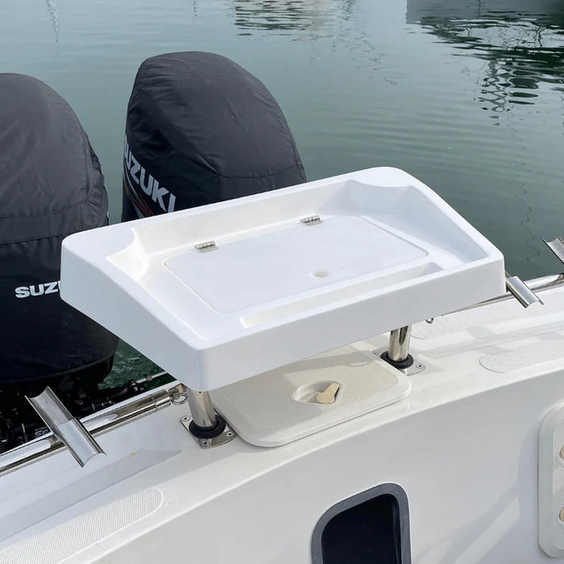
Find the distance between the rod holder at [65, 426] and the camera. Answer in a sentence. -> Seen from the camera, the rod holder at [65, 426] lies at a depth of 191.6 cm.
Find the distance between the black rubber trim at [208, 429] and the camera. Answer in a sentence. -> Seen from the camera, the black rubber trim at [208, 429] lies at a depth of 208.5 cm.
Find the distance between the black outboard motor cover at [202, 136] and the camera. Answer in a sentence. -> Seen from the camera, the black outboard motor cover at [202, 136] lies at a depth of 279.4 cm.
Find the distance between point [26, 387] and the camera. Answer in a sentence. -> Seen from the camera, point [26, 387] lies at a depth of 246.1 cm.
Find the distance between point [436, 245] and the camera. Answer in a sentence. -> Seen from the camera, point [436, 245] lies at a depth of 208.1 cm.
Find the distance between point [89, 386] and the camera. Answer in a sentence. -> Seen from the camera, point [89, 386] lies at a depth of 253.7 cm.
